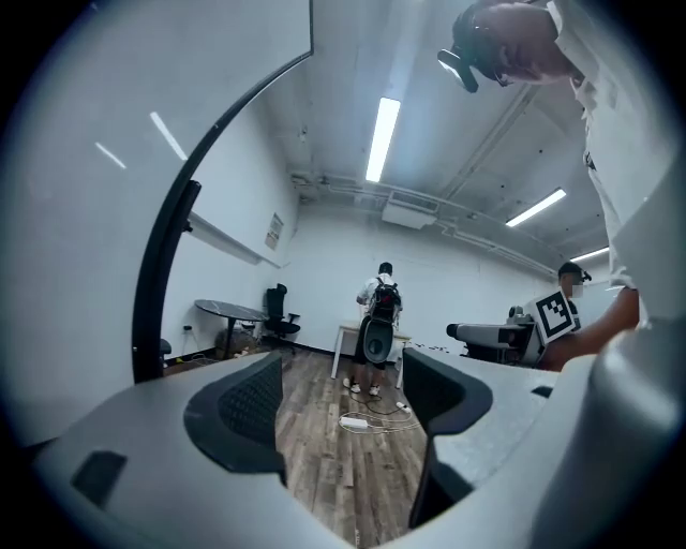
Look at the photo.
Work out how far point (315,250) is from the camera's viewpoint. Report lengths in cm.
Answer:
It's 349.5 centimeters away.
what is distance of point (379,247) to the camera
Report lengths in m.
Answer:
Close to 3.522 meters.
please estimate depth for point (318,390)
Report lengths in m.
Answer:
1.675 meters, roughly.
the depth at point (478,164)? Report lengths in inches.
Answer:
Roughly 76.1 inches.
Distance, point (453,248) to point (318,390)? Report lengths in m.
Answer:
About 4.064 meters, straight-line.
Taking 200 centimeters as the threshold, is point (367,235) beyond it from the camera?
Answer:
Yes.
